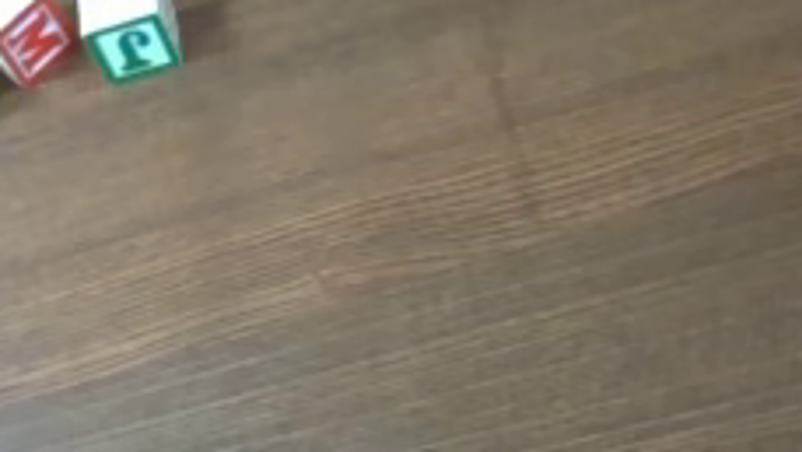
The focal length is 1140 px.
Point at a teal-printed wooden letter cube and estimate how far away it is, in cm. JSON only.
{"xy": [124, 5], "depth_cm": 42.0}
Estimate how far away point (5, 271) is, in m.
0.402
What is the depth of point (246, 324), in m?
0.371
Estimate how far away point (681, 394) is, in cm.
32.9
